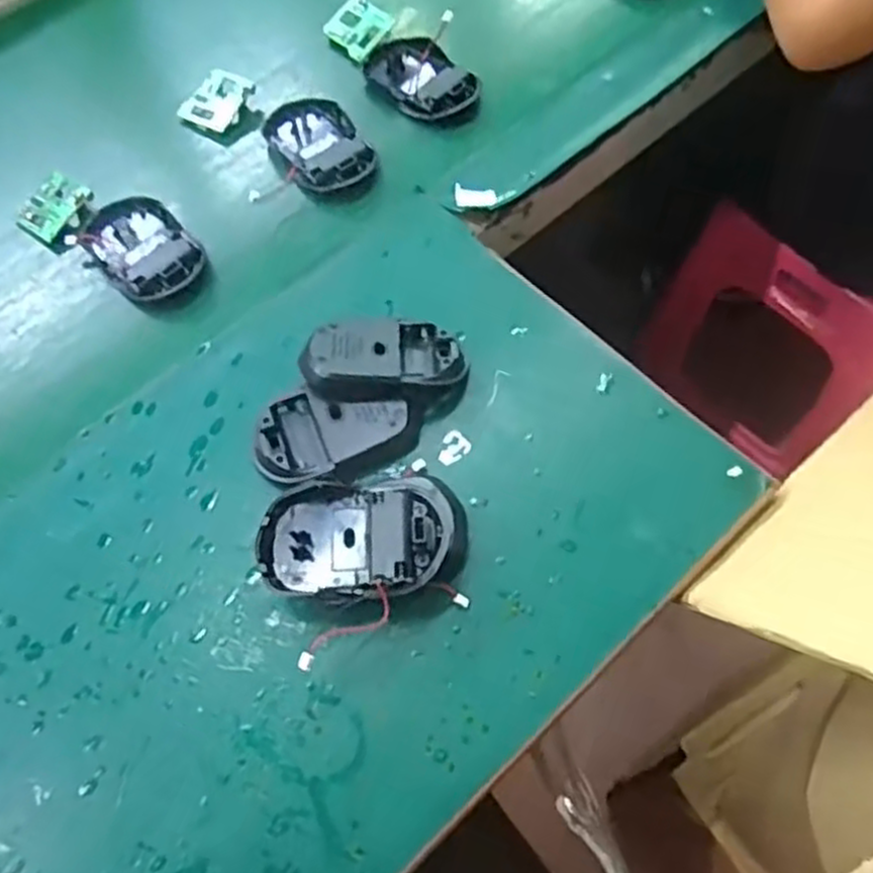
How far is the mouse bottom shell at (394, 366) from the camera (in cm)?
46.5
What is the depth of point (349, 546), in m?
0.40
